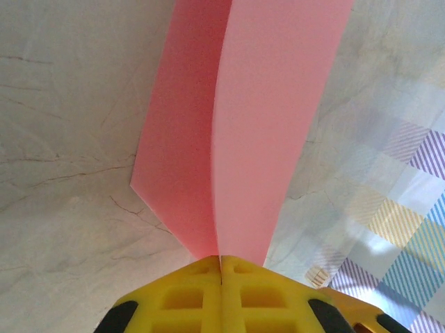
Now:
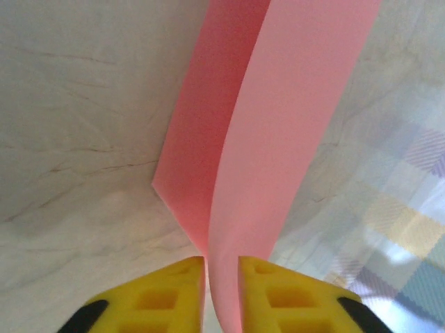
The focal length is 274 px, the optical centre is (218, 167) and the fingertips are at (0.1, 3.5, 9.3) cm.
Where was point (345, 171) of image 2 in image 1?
[324, 167]
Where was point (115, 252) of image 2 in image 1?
[73, 267]
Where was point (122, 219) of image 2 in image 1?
[78, 231]
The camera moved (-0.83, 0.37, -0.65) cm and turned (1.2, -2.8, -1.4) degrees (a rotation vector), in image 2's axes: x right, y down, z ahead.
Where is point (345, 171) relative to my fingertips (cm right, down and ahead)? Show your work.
Same point in image 1: (324, 167)
Lens distortion: small
With the camera's turn undone = (324, 167) rotated by (-1.2, 2.8, 1.4) degrees = (340, 176)
Parallax in x = 340 − 345 = -5 px, too small to triangulate
Depth by eye ≈ 23.0 cm
Right of the camera ≈ 10.8 cm
Down from the camera ≈ 0.4 cm
From the fingertips = (right, down, depth) − fingertips = (10.8, 0.4, 23.0) − (0.1, 3.5, 9.3) = (10.7, -3.1, 13.7) cm
Between the fingers? no
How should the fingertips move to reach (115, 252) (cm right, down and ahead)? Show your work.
Same point in image 1: (73, 267)
Lens distortion: small
With the camera's turn undone = (73, 267) rotated by (-1.2, 2.8, 1.4) degrees = (86, 268)
Parallax in x = 86 − 115 = -29 px
Pixels from centre = 86 − 218 = -132 px
Depth = (focal length × move right − pixels from centre × move ahead) / parallax = (274 × (-0.83) − (-132) × (-0.65)) / (-29) = (-227.42 − 85.8) / (-29) = -313.22 / (-29) = 10.8 cm
Right of the camera = (x − centre x) × depth / focal length = (115 − 218) × 10.8 / 274 = -4.1 cm
Down from the camera = (y − centre y) × depth / focal length = (252 − 167) × 10.8 / 274 = 3.4 cm
From the fingertips = (right, down, depth) − fingertips = (-4.1, 3.4, 10.8) − (0.1, 3.5, 9.3) = (-4.2, -0.1, 1.5) cm
Between the fingers? maybe
